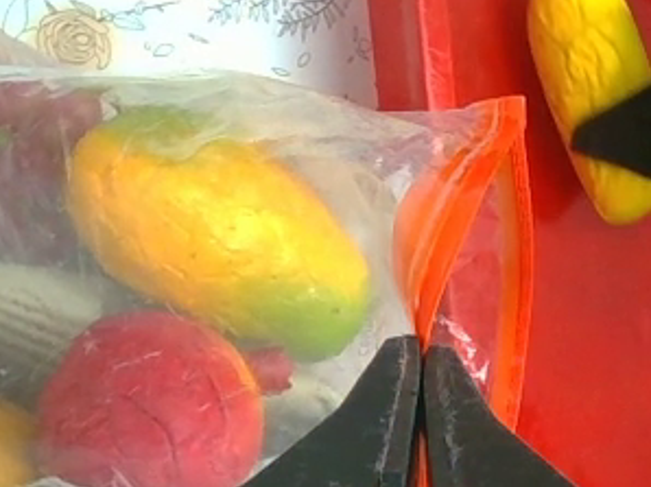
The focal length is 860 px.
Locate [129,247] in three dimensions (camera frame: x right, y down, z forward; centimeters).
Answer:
(-5.9, 0.1, 27.0)

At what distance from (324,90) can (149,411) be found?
0.182 meters

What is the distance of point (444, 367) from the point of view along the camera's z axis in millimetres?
125

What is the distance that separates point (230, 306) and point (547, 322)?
0.206m

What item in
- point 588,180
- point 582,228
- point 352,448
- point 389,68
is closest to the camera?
point 352,448

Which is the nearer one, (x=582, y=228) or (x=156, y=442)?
(x=156, y=442)

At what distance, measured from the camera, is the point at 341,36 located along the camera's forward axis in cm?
38.1

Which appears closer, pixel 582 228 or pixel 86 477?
pixel 86 477

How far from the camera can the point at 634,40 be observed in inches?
14.67

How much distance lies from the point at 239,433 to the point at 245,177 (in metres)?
0.077

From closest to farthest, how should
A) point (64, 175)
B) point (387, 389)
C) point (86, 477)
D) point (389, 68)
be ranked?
1. point (387, 389)
2. point (86, 477)
3. point (64, 175)
4. point (389, 68)

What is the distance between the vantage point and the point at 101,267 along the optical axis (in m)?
0.279

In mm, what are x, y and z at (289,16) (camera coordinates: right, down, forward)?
(-15, -97, 372)

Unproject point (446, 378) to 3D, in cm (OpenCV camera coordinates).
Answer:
(1.7, 1.9, 11.9)

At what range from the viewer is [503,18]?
0.410 meters

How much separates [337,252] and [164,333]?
0.061 meters

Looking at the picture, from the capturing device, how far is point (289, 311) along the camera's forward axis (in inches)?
11.00

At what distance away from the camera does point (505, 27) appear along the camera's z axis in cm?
41.0

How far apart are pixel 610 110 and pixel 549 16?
51mm

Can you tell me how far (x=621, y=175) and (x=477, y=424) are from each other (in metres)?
0.312

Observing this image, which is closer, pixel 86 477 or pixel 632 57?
pixel 86 477

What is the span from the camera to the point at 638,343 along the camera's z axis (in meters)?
0.446

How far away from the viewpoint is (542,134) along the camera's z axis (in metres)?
0.419
